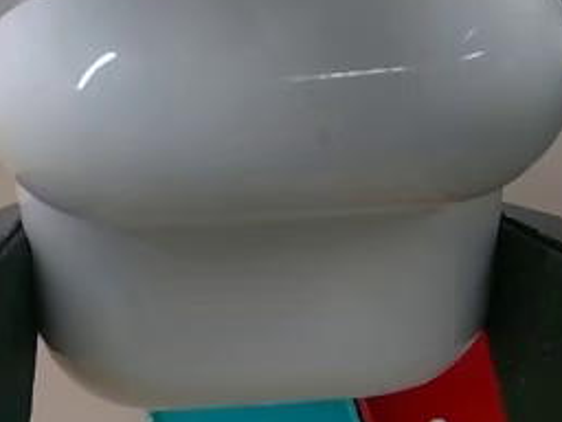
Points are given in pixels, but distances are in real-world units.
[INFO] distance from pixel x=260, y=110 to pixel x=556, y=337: 34 mm
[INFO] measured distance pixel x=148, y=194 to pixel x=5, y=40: 18 mm
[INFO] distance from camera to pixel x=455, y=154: 75 mm
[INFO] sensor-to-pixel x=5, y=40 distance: 72 mm
